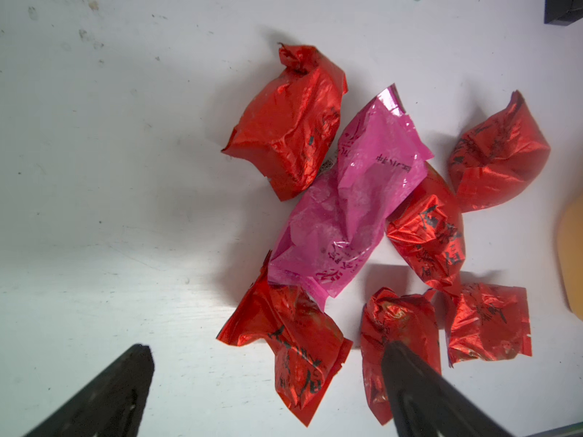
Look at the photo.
To keep the red tea bag seen at (500, 153) in the shot while discarding one half, right or left, which half goes?
left

Which side should I shove the red tea bag seen at (500, 153) from, right or left, so it slides out of the frame across the more distant side edge?
right

